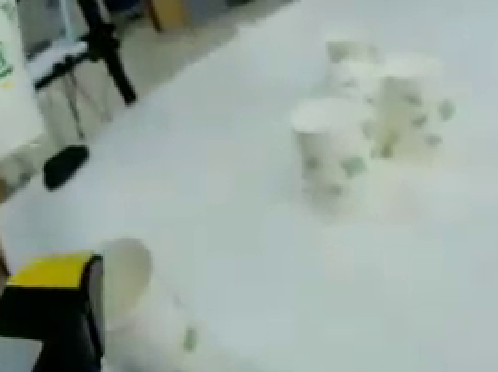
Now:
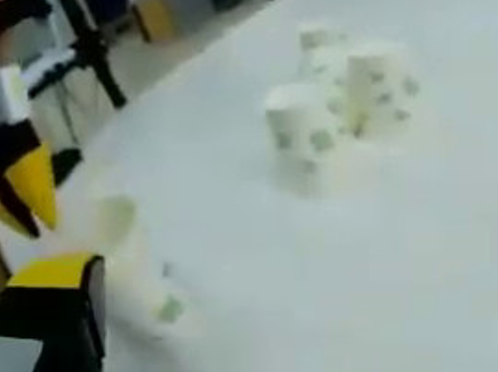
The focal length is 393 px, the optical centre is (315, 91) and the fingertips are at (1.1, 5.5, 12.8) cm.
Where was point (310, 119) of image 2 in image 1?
[342, 143]
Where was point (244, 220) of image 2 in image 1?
[264, 243]
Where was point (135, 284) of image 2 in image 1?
[153, 321]
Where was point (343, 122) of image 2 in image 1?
[374, 144]
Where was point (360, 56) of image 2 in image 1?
[396, 76]
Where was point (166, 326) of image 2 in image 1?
[184, 357]
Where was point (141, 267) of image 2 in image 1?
[159, 305]
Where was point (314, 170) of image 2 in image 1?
[342, 194]
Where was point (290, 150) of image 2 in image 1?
[319, 173]
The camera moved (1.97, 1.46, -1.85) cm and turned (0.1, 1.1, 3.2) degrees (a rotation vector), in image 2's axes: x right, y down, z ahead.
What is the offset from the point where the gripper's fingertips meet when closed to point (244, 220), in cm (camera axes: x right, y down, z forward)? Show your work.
Match in image 1: (264, 243)
Lens distortion: too large to triangulate
Depth by eye ≈ 31.4 cm
Right of the camera ≈ -5.9 cm
Down from the camera ≈ 10.8 cm
Offset = (right, down, depth) - fingertips = (-5.9, 10.8, 31.4) - (1.1, 5.5, 12.8) = (-7.0, 5.3, 18.6) cm
Is that point where the fingertips would close? no
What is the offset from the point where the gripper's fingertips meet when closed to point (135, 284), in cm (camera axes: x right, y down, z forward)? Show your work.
Match in image 1: (153, 321)
Lens distortion: too large to triangulate
Depth by eye ≈ 18.1 cm
Right of the camera ≈ -9.9 cm
Down from the camera ≈ 10.6 cm
Offset = (right, down, depth) - fingertips = (-9.9, 10.6, 18.1) - (1.1, 5.5, 12.8) = (-11.0, 5.1, 5.3) cm
Is that point where the fingertips would close? no
